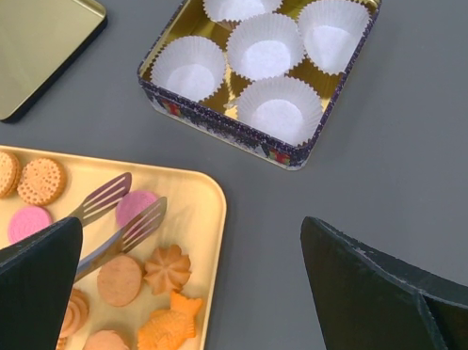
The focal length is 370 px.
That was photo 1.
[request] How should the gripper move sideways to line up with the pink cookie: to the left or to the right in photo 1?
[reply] left
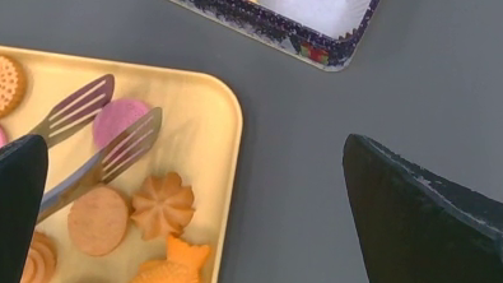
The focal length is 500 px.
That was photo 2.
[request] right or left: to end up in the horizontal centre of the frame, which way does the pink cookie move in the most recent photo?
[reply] right
